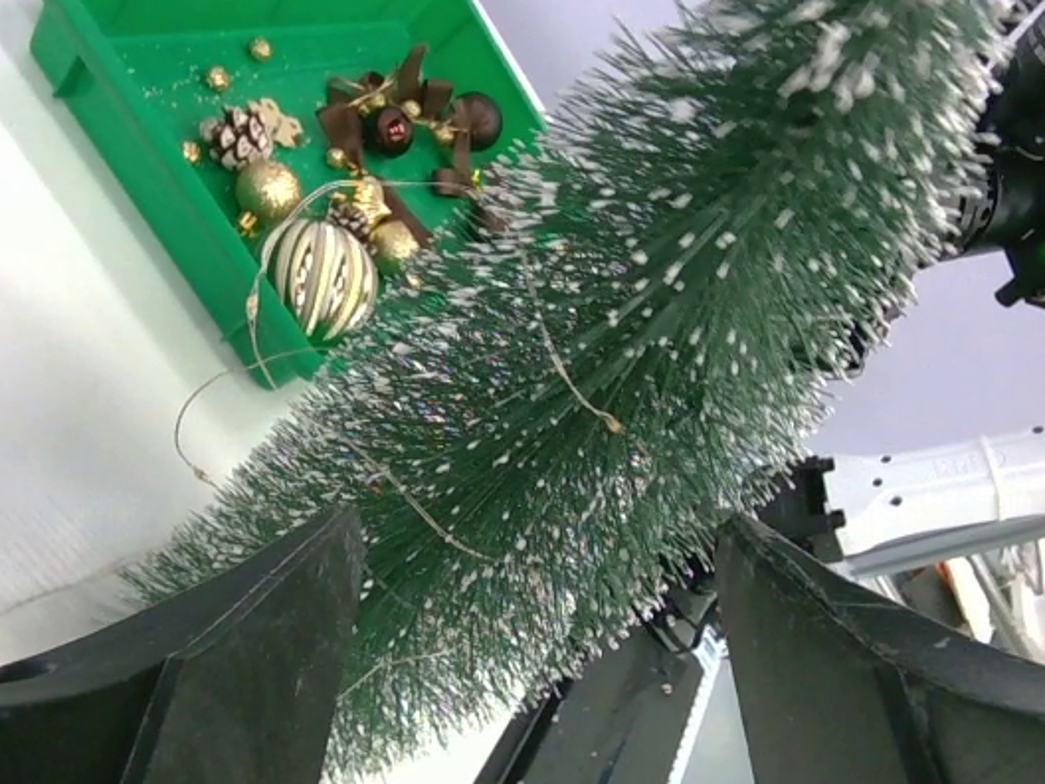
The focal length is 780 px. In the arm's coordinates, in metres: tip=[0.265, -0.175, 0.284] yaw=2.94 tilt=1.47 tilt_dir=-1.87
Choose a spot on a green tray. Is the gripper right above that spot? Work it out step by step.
Green tray: pixel (133, 30)
Spot straight below the gripper: (80, 729)
Error right in the picture ≈ -0.090 m, ignoring height (the point only appears right of the landing spot because of the viewpoint)
Error up in the picture ≈ 0.367 m
Picture right, in the arm's axes = (cos(yaw), sin(yaw)) = (cos(2.94), sin(2.94)) = (-0.980, 0.200)
Picture up, in the arm's axes = (-sin(yaw), cos(yaw)) = (-0.200, -0.980)
Move = error right × picture right + error up × picture up = -0.090 × (-0.980, 0.200) + 0.367 × (-0.200, -0.980) = (0.015, -0.378) m
New position = tip + move = (0.265, -0.175) + (0.015, -0.378) = (0.280, -0.553) m
Length of the move = √(0.015² + (-0.378)²) = 0.378 m
Lined up (within 0.02 m)? 0.378 ≥ 0.02, so no
